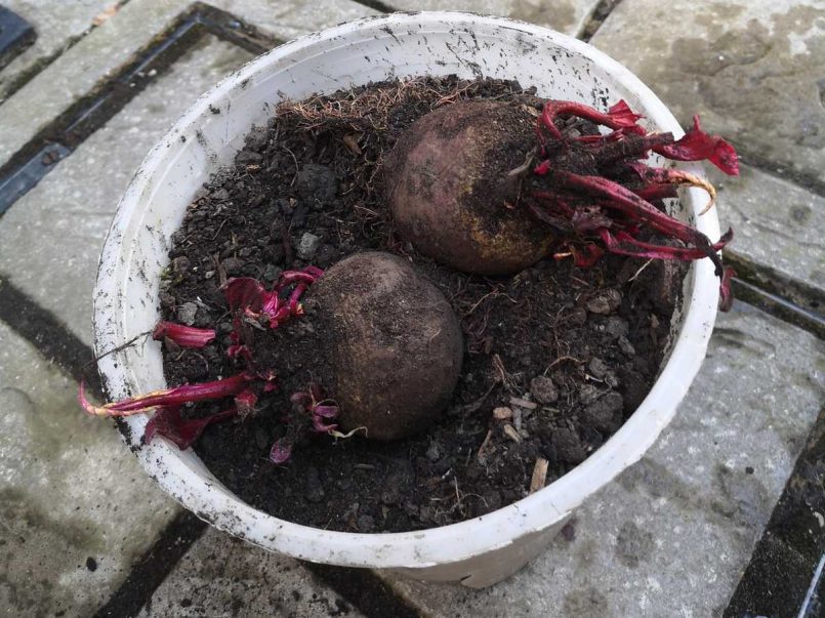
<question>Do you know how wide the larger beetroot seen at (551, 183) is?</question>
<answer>2.7 inches</answer>
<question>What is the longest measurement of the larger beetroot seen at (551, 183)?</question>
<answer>5.5 inches</answer>
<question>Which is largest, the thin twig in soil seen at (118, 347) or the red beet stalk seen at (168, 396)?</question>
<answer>the red beet stalk</answer>
